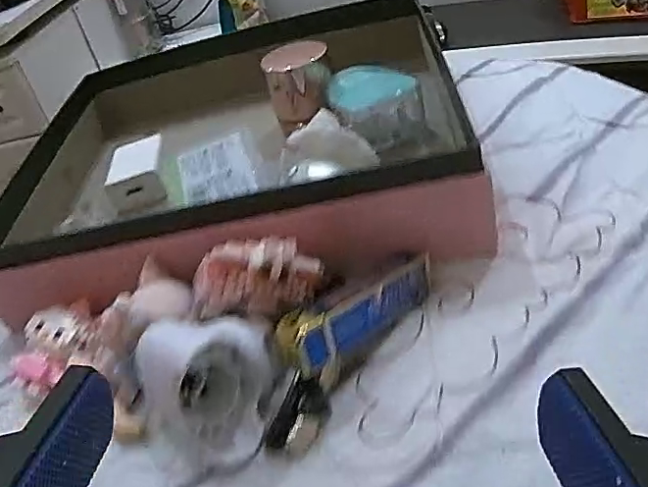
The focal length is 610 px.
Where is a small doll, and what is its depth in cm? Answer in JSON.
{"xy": [260, 279], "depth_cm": 24.7}
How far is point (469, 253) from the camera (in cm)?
28.0
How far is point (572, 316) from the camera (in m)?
0.236
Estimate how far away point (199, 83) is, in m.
0.472
